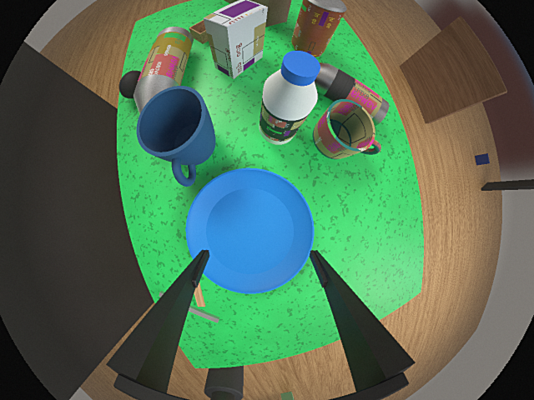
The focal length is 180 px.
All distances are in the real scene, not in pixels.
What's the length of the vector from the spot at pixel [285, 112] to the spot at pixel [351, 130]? 15.0cm.
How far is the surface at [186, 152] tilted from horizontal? 90 degrees.
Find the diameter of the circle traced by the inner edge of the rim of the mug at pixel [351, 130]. 6.5cm.
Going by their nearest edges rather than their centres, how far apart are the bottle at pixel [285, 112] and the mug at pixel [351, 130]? 2.4cm.
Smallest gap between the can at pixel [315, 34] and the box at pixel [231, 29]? 6.4cm.
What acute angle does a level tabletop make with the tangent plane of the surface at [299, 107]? 63 degrees.
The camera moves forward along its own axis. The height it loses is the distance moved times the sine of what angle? 85 degrees.
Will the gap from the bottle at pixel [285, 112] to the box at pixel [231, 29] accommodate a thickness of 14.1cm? Nope.
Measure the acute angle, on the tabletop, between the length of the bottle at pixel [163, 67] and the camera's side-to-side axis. 90 degrees.
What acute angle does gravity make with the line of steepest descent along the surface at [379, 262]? 90 degrees.
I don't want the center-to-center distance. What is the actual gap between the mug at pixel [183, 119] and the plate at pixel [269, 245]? 1.5cm.
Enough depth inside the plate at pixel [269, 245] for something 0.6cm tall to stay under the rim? Yep.
